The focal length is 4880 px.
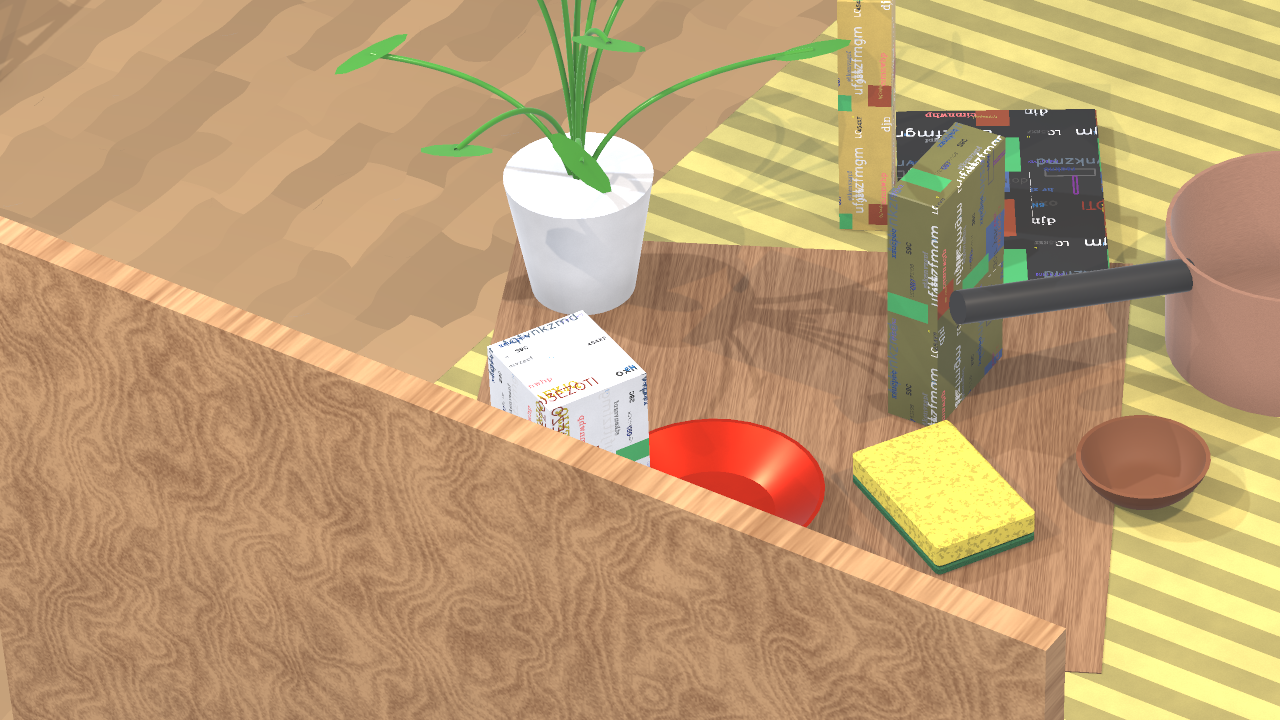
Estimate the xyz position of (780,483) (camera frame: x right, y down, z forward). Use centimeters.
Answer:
(9.0, 7.9, 312.0)

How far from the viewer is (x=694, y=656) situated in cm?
255.8

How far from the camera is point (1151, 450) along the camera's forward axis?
10.279 feet

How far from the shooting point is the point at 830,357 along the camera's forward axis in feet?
10.62

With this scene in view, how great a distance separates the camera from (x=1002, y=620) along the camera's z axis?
242.3 cm

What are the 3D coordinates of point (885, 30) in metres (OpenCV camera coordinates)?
(0.163, -0.219, 3.250)

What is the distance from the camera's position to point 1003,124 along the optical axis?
3.42 m

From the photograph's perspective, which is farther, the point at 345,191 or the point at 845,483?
the point at 345,191

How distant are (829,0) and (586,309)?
1.53 metres

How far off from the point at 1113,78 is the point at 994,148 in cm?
39.6

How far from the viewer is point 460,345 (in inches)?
170.86

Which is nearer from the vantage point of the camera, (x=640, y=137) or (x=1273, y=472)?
(x=1273, y=472)

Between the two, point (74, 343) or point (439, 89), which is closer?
point (74, 343)

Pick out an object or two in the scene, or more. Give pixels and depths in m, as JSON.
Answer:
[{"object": "sponge", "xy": [943, 497], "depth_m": 3.078}, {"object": "bowl", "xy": [1143, 461], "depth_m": 3.132}]

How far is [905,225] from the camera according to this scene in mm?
3087

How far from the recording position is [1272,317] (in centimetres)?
312.3

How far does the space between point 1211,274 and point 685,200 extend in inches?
14.63

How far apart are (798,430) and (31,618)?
0.56 meters
